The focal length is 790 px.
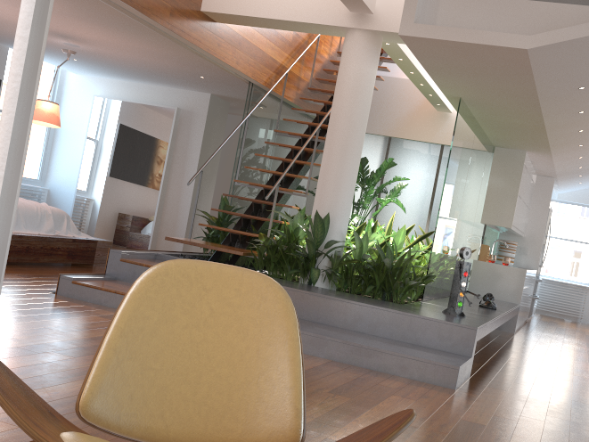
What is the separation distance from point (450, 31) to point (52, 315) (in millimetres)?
3209

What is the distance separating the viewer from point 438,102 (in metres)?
10.0

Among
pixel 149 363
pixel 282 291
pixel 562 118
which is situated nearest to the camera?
pixel 149 363

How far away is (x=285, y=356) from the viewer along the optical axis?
2.06 metres

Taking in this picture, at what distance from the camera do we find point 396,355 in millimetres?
5186

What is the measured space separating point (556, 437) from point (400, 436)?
3.51 ft

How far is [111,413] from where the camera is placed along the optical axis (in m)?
1.92

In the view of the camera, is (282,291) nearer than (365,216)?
Yes

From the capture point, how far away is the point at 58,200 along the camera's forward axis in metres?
11.5

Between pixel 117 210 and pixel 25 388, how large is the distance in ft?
31.0

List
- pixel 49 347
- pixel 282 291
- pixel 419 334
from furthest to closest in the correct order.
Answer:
pixel 419 334 > pixel 49 347 > pixel 282 291

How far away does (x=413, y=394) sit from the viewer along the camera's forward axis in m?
4.65

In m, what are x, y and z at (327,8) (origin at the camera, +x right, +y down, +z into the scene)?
(0.29, -1.81, 6.80)

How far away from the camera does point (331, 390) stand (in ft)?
14.3

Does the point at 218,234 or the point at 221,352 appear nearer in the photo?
the point at 221,352

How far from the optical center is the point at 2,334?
14.2 feet

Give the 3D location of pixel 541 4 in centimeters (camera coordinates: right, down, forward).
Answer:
(165, -144, 522)

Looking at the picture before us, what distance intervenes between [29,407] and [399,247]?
620cm

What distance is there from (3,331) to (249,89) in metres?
4.92

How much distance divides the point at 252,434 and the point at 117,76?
31.3ft

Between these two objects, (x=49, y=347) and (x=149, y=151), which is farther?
(x=149, y=151)

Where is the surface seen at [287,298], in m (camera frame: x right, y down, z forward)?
(-0.02, 0.21, 2.16)

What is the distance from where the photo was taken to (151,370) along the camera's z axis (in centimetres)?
202
